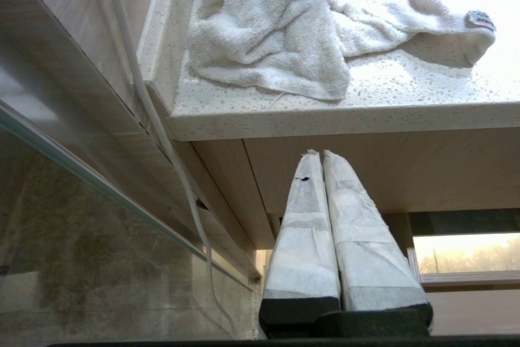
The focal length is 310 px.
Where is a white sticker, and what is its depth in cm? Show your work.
Location: (478, 17)
Edges: (467, 14), (493, 23)
Size in the image = sqrt((493 - 467)**2 + (23 - 14)**2) = 28 px
True size ~ 2.2 cm
Depth = focal length * true size / size in the image = 310 * 2.2 / 28 = 24.4 cm
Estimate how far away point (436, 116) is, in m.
0.269
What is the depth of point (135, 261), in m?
0.931
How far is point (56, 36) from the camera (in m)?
0.163
